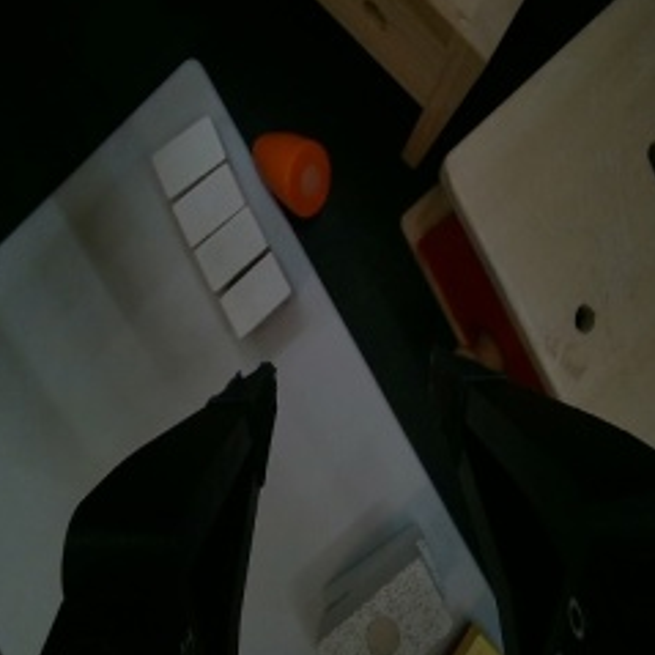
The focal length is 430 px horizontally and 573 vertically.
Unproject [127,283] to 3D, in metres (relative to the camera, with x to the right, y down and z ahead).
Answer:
(-0.122, -0.020, 0.262)

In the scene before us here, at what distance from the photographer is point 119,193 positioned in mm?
267

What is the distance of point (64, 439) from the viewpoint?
0.260 m

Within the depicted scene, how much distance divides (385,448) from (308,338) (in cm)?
7.0

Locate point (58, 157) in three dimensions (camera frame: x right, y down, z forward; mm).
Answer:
(-169, -80, 270)

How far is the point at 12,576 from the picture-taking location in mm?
258

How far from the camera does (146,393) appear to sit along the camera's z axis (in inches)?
10.21

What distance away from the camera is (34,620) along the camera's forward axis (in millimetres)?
256

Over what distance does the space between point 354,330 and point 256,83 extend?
0.440 feet

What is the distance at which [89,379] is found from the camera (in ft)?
0.851

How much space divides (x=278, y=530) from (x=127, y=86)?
229mm

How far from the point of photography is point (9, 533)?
0.259 metres

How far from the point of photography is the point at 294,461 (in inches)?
10.31

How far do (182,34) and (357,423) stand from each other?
0.708 ft

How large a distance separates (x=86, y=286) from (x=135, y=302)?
0.102 ft

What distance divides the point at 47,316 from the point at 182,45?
151 millimetres

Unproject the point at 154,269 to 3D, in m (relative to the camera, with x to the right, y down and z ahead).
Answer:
(-0.106, -0.026, 0.264)

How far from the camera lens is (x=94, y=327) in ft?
0.853
